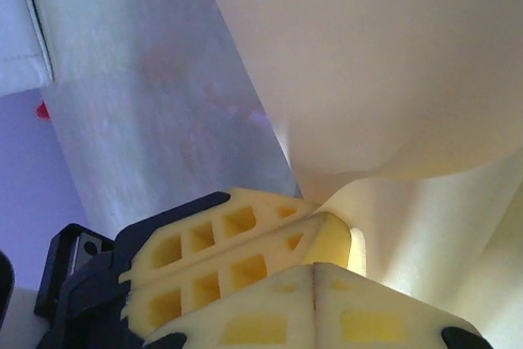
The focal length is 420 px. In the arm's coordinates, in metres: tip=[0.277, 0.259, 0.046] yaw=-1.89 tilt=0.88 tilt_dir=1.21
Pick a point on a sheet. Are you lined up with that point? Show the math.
Sheet: at (410, 26)
Spot straight below the gripper: (403, 226)
Error right in the picture: about -0.003 m
Error up in the picture: about 0.053 m
Picture right, in the arm's axes = (cos(yaw), sin(yaw)) = (cos(-1.89), sin(-1.89)) = (-0.314, -0.949)
Picture up, in the arm's axes = (-sin(yaw), cos(yaw)) = (0.949, -0.314)
Move = error right * picture right + error up * picture up = -0.003 * (-0.314, -0.949) + 0.053 * (0.949, -0.314) = (0.051, -0.014) m
Target = tip + move = (0.277, 0.259) + (0.051, -0.014) = (0.328, 0.245) m
Length of the move = sqrt(0.051^2 + (-0.014)^2) = 0.053 m
Lined up (within 0.02 m)? 0.053 >= 0.02, so no
